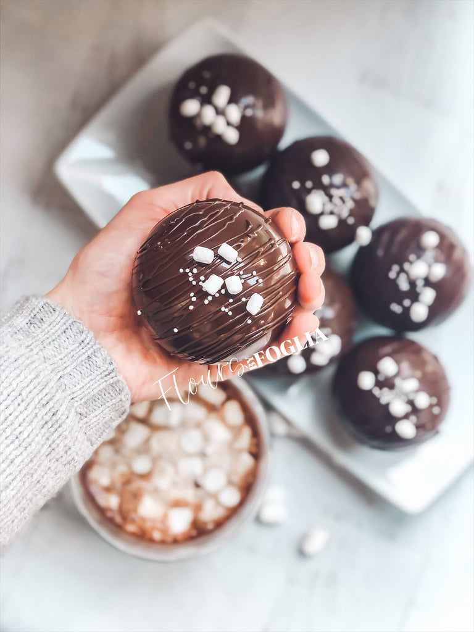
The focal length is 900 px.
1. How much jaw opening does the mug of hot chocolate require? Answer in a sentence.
Measured across, the mug of hot chocolate comes to 108 mm.
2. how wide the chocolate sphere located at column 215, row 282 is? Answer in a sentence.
The chocolate sphere located at column 215, row 282 has a width of 65 mm.
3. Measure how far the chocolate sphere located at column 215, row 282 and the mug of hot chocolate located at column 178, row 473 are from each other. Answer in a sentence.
The actual distance between the chocolate sphere located at column 215, row 282 and the mug of hot chocolate located at column 178, row 473 is close to 163 mm.
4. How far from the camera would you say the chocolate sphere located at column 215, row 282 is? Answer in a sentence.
In camera coordinates, the chocolate sphere located at column 215, row 282 has a depth of 350 mm.
